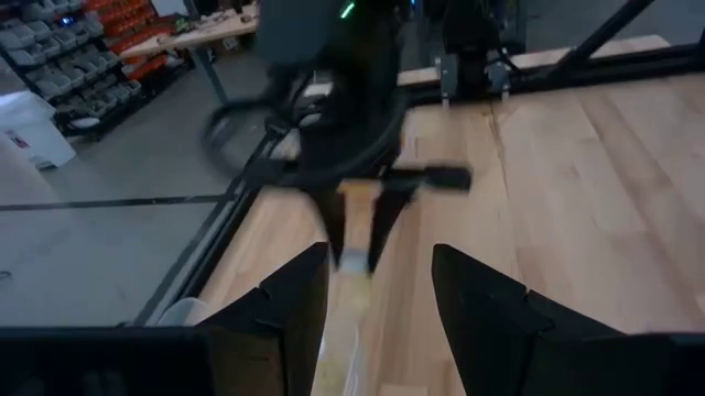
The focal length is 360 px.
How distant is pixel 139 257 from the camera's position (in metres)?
1.96

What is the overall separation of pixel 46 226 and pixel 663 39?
10.846ft

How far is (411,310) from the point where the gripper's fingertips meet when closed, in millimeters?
287

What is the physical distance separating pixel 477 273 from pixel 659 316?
1.141 feet

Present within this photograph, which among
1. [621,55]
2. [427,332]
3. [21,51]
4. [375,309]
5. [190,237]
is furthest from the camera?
[21,51]

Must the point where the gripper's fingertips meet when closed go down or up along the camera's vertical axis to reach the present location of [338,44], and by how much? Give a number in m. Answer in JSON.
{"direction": "up", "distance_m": 0.115}

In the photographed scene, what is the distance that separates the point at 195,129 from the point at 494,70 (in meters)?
3.04

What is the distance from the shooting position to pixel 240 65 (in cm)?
421.4

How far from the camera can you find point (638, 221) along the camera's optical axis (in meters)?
0.39

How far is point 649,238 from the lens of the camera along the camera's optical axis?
37.5cm

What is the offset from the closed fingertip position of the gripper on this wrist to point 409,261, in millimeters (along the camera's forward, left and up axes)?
(316, -54, -52)

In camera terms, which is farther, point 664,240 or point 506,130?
point 506,130

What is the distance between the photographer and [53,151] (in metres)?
3.20

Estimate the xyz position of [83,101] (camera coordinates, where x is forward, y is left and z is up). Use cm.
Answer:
(354.5, 273.3, 100.4)

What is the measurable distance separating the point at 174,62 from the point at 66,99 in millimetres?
1367

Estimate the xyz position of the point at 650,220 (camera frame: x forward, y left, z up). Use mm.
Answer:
(391, -327, -21)

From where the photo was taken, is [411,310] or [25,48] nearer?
[411,310]

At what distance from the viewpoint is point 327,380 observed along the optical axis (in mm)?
339

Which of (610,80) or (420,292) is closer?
(420,292)

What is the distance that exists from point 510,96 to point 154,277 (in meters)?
1.83

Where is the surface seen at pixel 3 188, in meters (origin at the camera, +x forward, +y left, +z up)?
(3.133, 3.114, 0.114)

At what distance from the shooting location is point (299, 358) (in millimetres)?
72

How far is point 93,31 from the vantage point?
11.624ft

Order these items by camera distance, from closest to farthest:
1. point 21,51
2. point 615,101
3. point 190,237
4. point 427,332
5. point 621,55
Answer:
point 427,332, point 615,101, point 621,55, point 190,237, point 21,51

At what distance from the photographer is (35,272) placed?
81.60 inches

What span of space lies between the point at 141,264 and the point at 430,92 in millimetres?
1858

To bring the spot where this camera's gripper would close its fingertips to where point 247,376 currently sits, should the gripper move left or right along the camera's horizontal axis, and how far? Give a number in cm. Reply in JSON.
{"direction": "left", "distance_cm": 2.4}
